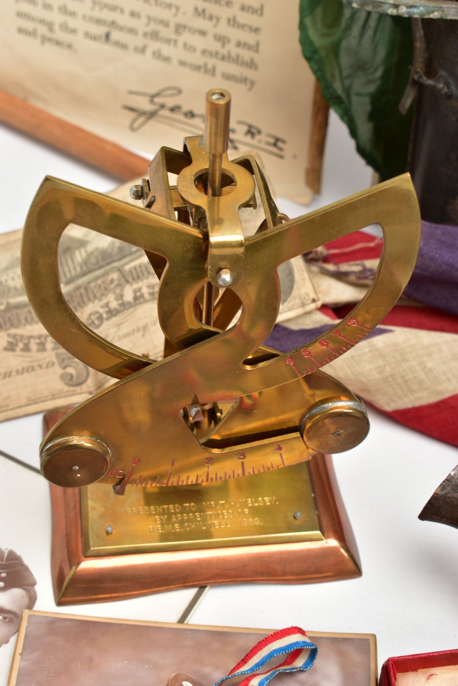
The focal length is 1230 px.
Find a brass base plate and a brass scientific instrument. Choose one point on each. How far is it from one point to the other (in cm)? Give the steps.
Brass base plate: pixel (194, 548), depth ≈ 46.9 cm
Brass scientific instrument: pixel (207, 385), depth ≈ 42.6 cm
Gap across the image ≈ 6.4 cm
Depth gap = 46.9 − 42.6 = 4.3 cm
Straight-line distance = √(gap across the image² + depth gap²) = √(6.4² + 4.3²) = 7.7 cm
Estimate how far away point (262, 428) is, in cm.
45.5
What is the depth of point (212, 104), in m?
0.372
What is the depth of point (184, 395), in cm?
42.7
